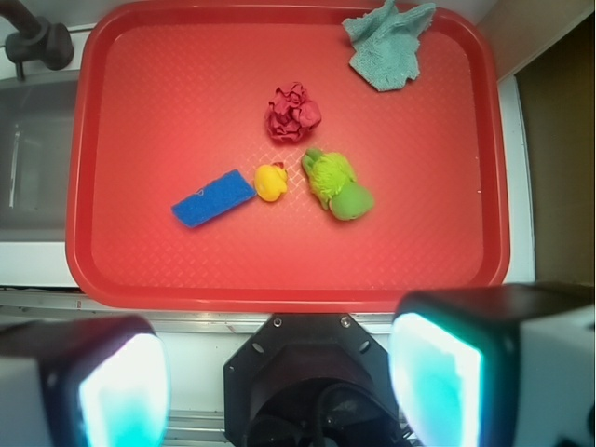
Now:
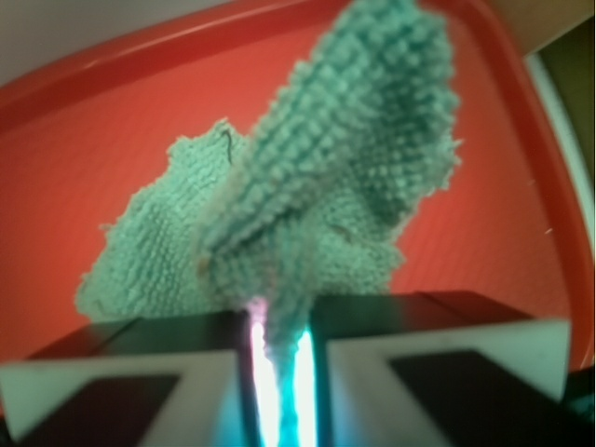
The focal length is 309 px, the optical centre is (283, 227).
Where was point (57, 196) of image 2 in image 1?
[192, 65]
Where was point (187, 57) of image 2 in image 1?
[290, 16]
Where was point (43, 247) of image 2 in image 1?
[173, 88]
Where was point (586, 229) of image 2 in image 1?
[507, 190]
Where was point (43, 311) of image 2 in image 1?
[159, 123]
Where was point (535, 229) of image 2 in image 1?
[473, 184]
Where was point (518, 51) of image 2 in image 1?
[493, 70]
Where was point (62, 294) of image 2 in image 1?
[174, 117]
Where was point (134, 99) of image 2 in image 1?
[253, 29]
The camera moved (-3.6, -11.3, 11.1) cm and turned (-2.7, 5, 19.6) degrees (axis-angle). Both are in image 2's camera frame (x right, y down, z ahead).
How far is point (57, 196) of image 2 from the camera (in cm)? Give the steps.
In image 1: (192, 65)
Lens distortion: too large to triangulate
Depth by eye ≈ 17.1 cm
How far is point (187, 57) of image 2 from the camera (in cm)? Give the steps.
In image 1: (290, 16)
Lens distortion: too large to triangulate
Depth by eye ≈ 17.7 cm
